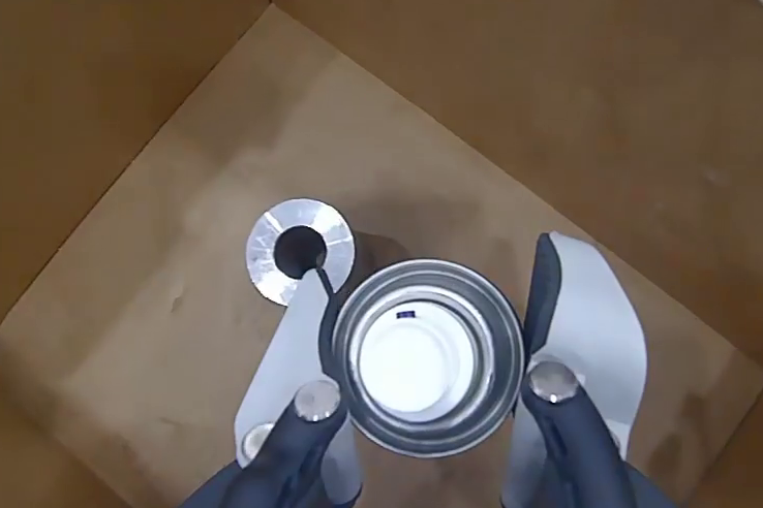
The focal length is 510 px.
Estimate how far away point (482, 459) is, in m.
0.21
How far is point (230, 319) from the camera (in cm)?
22.6
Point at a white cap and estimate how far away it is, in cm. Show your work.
Pixel: (417, 355)
Endpoints: (375, 403), (459, 319)
Span in the image = sqrt((459 - 375)^2 + (403 - 319)^2) = 119 px
Physical span ≈ 2.3 cm
Distance from the camera = focal length * physical span / span in the image = 510 * 2.3 / 119 = 9.9 cm
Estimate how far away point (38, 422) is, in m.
0.22
